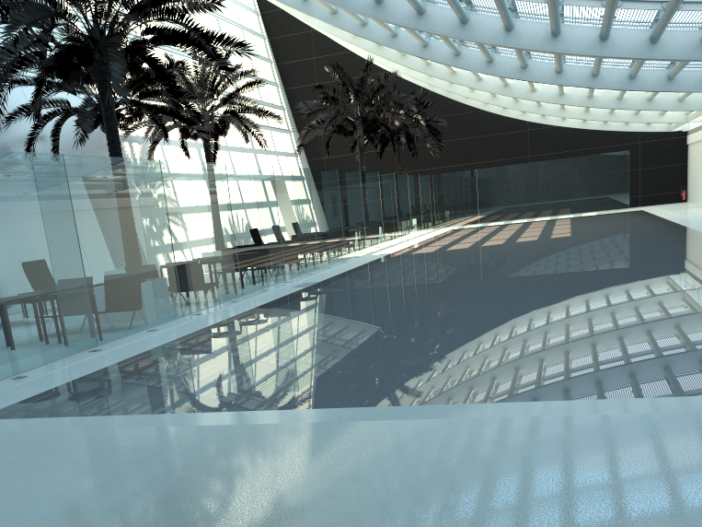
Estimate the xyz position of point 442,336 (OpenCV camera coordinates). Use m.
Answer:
(1.07, 0.85, 9.54)

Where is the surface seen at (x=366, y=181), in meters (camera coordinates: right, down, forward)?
(0.51, -2.67, 28.57)

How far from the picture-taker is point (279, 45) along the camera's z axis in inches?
1787

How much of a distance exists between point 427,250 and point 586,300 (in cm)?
1527

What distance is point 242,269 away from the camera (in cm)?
1710

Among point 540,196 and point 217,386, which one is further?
point 540,196

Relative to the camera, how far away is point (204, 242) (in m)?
15.4

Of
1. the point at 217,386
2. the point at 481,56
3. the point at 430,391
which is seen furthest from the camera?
the point at 481,56

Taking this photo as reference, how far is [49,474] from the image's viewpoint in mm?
5243

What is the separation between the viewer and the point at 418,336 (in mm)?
9725

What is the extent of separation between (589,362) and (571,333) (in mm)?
1555

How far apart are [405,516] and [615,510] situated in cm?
100

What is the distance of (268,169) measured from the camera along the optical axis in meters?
19.2

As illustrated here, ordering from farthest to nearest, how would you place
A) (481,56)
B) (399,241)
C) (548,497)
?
(399,241) > (481,56) > (548,497)

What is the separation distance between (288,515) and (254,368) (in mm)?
4741

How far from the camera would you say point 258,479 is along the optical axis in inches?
185

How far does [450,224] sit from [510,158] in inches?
171

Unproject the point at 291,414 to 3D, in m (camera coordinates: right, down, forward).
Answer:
(-0.48, 1.20, 6.43)

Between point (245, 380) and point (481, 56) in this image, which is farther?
point (481, 56)

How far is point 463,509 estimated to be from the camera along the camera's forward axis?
393 cm

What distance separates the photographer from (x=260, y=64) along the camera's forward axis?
4288 centimetres

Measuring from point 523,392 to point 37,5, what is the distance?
1051 centimetres

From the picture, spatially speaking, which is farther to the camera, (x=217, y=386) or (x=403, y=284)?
(x=403, y=284)
